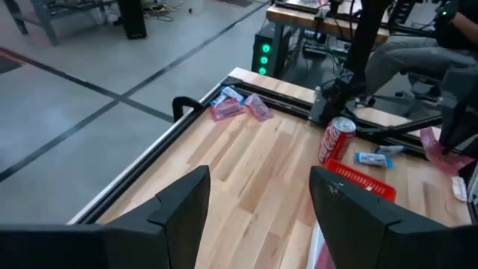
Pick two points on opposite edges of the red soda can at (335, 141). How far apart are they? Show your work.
Physical size: about 6.2 cm
Edge pixels: (323, 135), (346, 148)
Apparent size = sqrt((346 - 323)^2 + (148 - 135)^2) = 26 px
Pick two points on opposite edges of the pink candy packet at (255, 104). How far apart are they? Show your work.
Physical size: about 10.1 cm
Edge pixels: (248, 96), (267, 119)
Apparent size = sqrt((267 - 248)^2 + (119 - 96)^2) = 30 px
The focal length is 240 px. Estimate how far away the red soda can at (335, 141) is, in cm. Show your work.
Distance = focal length * physical size / apparent size = 240 * 6.2 / 26 = 57.2 cm
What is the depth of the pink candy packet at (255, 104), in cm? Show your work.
Distance = focal length * physical size / apparent size = 240 * 10.1 / 30 = 80.8 cm
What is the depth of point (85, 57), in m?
2.75
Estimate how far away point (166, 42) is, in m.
3.19
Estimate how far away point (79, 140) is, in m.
1.82
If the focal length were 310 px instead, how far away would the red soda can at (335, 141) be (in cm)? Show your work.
Distance = focal length * physical size / apparent size = 310 * 6.2 / 26 = 73.9 cm
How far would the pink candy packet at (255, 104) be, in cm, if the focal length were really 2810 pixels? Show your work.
Distance = focal length * physical size / apparent size = 2810 * 10.1 / 30 = 946.0 cm
